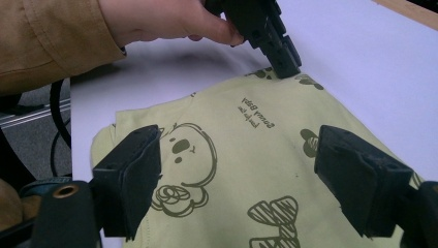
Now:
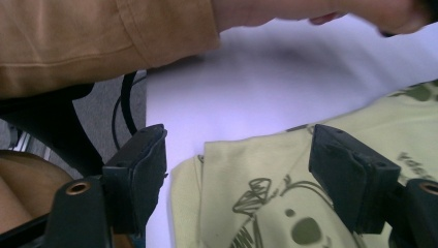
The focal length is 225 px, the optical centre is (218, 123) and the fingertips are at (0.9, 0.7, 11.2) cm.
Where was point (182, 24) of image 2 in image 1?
[89, 43]
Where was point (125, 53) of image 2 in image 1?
[47, 66]
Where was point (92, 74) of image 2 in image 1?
[19, 86]
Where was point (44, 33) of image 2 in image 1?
out of view
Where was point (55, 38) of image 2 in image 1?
out of view
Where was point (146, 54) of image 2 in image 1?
[65, 66]
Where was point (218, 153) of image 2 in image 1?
[126, 117]
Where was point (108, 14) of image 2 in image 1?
[28, 39]
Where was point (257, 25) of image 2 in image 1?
[149, 40]
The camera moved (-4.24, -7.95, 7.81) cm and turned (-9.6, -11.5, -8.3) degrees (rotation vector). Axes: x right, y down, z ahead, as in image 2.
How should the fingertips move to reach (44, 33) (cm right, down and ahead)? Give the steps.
In image 1: out of view, so can't triangulate
Depth ≈ 17.1 cm
Right of the camera = (x - centre x) × depth / focal length = (44 - 218) × 17.1 / 225 = -13.2 cm
Down from the camera = (y - centre y) × depth / focal length = (33 - 123) × 17.1 / 225 = -6.8 cm
Offset = (right, down, depth) - fingertips = (-13.2, -6.8, 17.1) - (0.9, 0.7, 11.2) = (-14.1, -7.5, 5.9) cm
Between the fingers? no
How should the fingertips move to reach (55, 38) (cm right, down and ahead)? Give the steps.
In image 1: out of view, so can't triangulate
Depth ≈ 17.4 cm
Right of the camera ≈ -12.8 cm
Down from the camera ≈ -6.7 cm
Offset = (right, down, depth) - fingertips = (-12.8, -6.7, 17.4) - (0.9, 0.7, 11.2) = (-13.7, -7.4, 6.2) cm
Between the fingers? no
